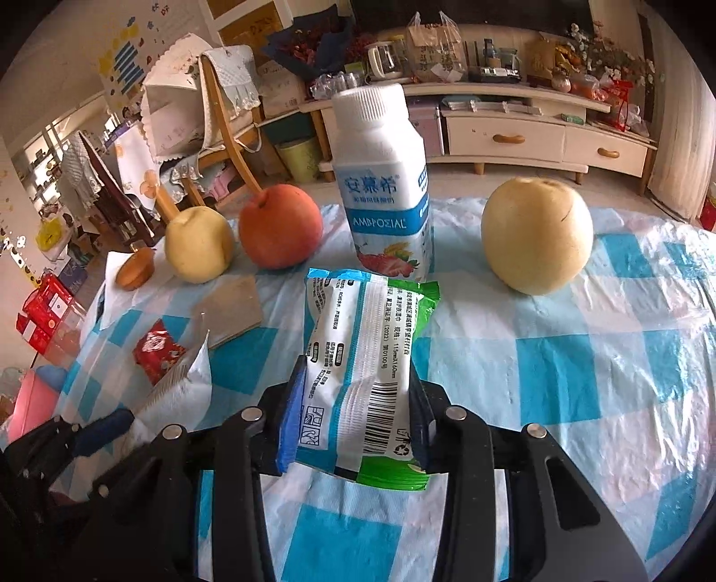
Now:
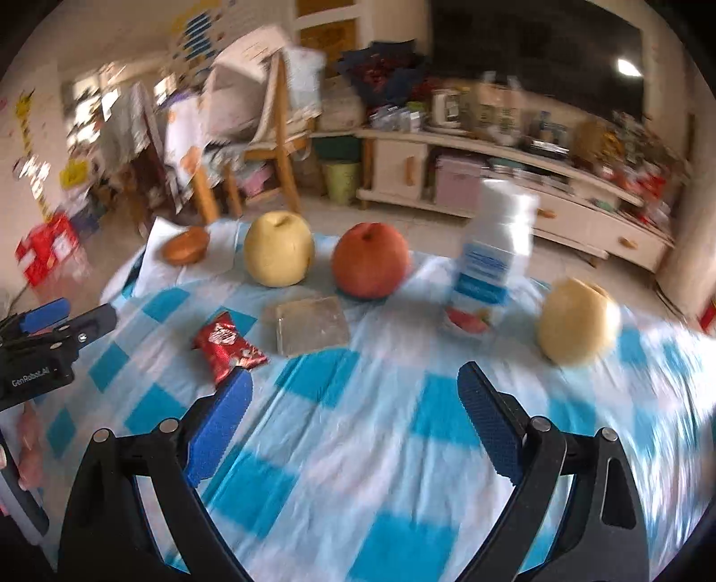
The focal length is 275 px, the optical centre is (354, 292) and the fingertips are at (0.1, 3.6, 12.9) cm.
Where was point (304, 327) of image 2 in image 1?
[221, 315]
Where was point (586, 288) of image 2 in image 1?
[533, 184]
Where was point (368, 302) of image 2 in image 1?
[288, 272]
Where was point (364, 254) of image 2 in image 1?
[261, 223]
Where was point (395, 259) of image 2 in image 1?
[297, 219]
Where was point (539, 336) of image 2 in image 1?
[491, 261]
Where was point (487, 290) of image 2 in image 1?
[387, 219]
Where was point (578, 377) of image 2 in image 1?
[558, 305]
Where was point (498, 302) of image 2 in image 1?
[411, 230]
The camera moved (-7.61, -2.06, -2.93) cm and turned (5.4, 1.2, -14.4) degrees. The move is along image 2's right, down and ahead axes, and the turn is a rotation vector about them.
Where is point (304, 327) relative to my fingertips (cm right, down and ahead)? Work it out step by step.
Same point in image 1: (221, 315)
Lens distortion: too large to triangulate
Depth by eye ≈ 25.3 cm
Right of the camera = (x - centre x) × depth / focal length = (304 - 354) × 25.3 / 275 = -4.6 cm
Down from the camera = (y - centre y) × depth / focal length = (327 - 292) × 25.3 / 275 = 3.2 cm
From the fingertips = (right, down, depth) - fingertips = (-4.6, 3.2, 25.3) - (0.1, 3.6, 12.9) = (-4.7, -0.4, 12.4) cm
Is that point where the fingertips would close? no
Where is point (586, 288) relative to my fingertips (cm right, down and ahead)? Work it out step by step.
Same point in image 1: (533, 184)
Lens distortion: too large to triangulate
Depth by eye ≈ 16.3 cm
Right of the camera ≈ 18.8 cm
Down from the camera ≈ -0.3 cm
From the fingertips = (right, down, depth) - fingertips = (18.8, -0.3, 16.3) - (0.1, 3.6, 12.9) = (18.7, -3.9, 3.4) cm
Is that point where the fingertips would close? no
